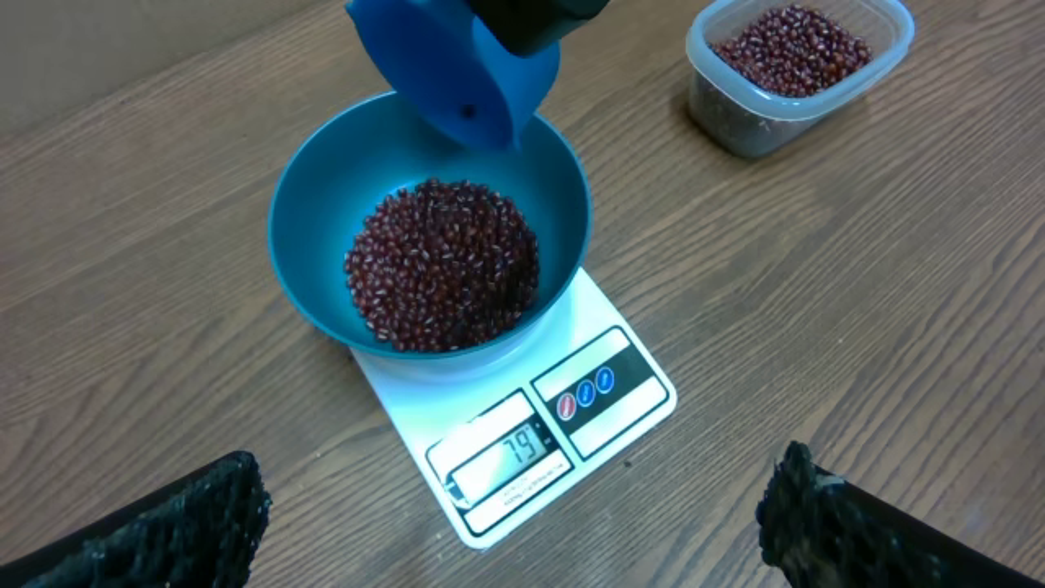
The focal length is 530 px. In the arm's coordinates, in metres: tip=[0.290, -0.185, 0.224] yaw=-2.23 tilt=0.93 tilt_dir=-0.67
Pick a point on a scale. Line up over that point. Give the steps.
Scale: pixel (516, 414)
Where the gripper would land: (516, 539)
Offset right in the image ≈ -0.001 m
Offset up in the image ≈ 0.066 m
Image right, in the arm's axes = (cos(yaw), sin(yaw)) = (cos(-2.23), sin(-2.23)) = (-0.612, -0.790)
Image up, in the arm's axes = (-sin(yaw), cos(yaw)) = (0.790, -0.612)
Move = offset right · image right + offset up · image up = -0.001 · (-0.612, -0.790) + 0.066 · (0.790, -0.612) = (0.053, -0.040) m
Target = tip + move = (0.290, -0.185) + (0.053, -0.040) = (0.343, -0.225) m
Distance to move = √(0.053² + (-0.040)²) = 0.066 m
Lined up to begin with (within 0.02 m)? 0.066 ≥ 0.02, so no
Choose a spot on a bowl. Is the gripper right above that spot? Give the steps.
Bowl: pixel (376, 152)
Where the gripper would land: (516, 539)
Offset right in the image ≈ -0.090 m
Offset up in the image ≈ 0.214 m
Image right, in the arm's axes = (cos(yaw), sin(yaw)) = (cos(-2.23), sin(-2.23)) = (-0.612, -0.790)
Image up, in the arm's axes = (-sin(yaw), cos(yaw)) = (0.790, -0.612)
Move = offset right · image right + offset up · image up = -0.090 · (-0.612, -0.790) + 0.214 · (0.790, -0.612) = (0.224, -0.060) m
Target = tip + move = (0.290, -0.185) + (0.224, -0.060) = (0.514, -0.245) m
Distance to move = √(0.224² + (-0.060)²) = 0.232 m
Lined up (within 0.02 m)? 0.232 ≥ 0.02, so no
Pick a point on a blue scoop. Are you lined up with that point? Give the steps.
Blue scoop: pixel (474, 71)
Where the gripper would land: (516, 539)
Offset right in the image ≈ -0.019 m
Offset up in the image ≈ 0.165 m
Image right, in the arm's axes = (cos(yaw), sin(yaw)) = (cos(-2.23), sin(-2.23)) = (-0.612, -0.790)
Image up, in the arm's axes = (-sin(yaw), cos(yaw)) = (0.790, -0.612)
Move = offset right · image right + offset up · image up = -0.019 · (-0.612, -0.790) + 0.165 · (0.790, -0.612) = (0.142, -0.086) m
Target = tip + move = (0.290, -0.185) + (0.142, -0.086) = (0.432, -0.271) m
Distance to move = √(0.142² + (-0.086)²) = 0.166 m
Lined up (within 0.02 m)? 0.166 ≥ 0.02, so no
